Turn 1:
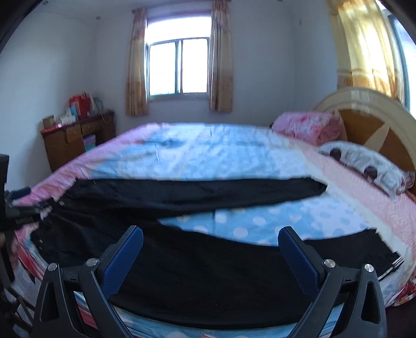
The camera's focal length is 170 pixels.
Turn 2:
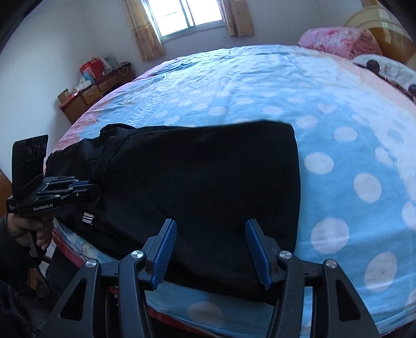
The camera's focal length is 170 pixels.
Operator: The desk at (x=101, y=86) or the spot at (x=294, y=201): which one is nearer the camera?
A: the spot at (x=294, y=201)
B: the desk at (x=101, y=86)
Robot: A
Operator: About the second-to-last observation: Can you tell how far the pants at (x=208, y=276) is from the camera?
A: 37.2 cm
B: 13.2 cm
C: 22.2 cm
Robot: C
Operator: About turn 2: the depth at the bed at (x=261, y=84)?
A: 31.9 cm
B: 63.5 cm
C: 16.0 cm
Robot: A
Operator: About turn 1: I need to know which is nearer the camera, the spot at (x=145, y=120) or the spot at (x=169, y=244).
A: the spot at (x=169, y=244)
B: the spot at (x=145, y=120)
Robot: A
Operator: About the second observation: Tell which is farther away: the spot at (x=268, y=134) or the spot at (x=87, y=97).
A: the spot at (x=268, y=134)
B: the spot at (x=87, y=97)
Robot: B
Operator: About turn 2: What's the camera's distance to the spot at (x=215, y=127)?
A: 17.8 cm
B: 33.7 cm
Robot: A
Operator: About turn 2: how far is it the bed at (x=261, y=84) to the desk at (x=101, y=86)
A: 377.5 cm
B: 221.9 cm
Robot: B
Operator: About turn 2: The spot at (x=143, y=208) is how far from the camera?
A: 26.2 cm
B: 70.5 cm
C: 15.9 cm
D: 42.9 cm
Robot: C
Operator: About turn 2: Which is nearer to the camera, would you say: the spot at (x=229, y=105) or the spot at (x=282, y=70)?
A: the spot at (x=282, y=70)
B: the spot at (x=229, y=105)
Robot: B
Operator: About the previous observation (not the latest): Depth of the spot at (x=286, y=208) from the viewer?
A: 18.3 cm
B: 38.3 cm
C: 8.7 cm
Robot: B
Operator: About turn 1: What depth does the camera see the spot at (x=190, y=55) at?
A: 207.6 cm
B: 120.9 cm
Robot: A
